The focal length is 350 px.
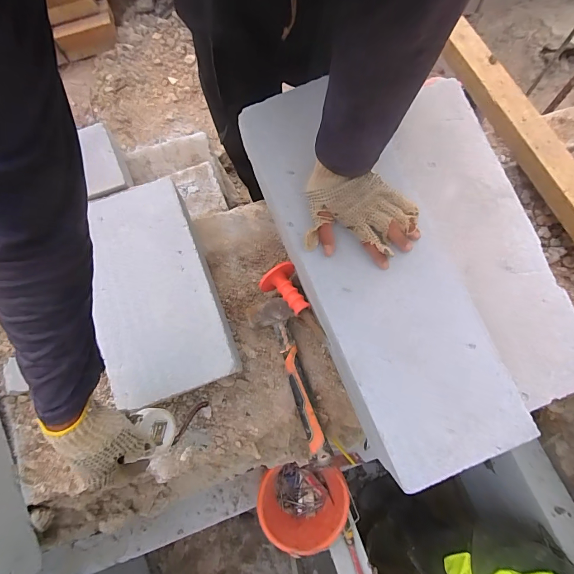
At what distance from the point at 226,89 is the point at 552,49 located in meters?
1.588

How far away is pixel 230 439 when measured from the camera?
25.44 inches

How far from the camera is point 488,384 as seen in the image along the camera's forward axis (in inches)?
18.76

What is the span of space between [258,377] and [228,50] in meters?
0.558

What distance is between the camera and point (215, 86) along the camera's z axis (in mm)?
609

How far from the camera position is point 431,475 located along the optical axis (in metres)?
0.464

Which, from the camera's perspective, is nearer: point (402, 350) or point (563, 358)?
point (402, 350)

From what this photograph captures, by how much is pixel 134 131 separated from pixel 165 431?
113.8cm

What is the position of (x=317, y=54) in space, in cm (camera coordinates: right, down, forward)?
(4.8, -36.5, 54.9)

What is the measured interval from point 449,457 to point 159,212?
0.589 meters

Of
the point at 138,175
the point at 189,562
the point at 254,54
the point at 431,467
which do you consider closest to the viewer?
the point at 431,467

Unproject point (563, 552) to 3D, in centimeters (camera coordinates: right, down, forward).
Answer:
(91.1, 87.5, 115.0)

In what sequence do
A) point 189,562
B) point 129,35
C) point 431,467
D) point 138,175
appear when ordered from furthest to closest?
point 189,562, point 129,35, point 138,175, point 431,467

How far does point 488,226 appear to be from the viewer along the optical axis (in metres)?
0.632

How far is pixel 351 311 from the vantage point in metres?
0.492

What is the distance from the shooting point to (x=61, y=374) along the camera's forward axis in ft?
1.114

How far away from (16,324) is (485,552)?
1336mm

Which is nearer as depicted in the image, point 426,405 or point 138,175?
point 426,405

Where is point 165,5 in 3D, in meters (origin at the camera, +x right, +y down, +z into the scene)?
(-0.518, -1.203, 1.491)

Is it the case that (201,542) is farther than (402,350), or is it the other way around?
(201,542)

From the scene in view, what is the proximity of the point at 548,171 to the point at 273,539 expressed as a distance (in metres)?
1.119

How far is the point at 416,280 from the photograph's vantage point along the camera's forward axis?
0.514m

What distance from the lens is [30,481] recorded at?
620mm
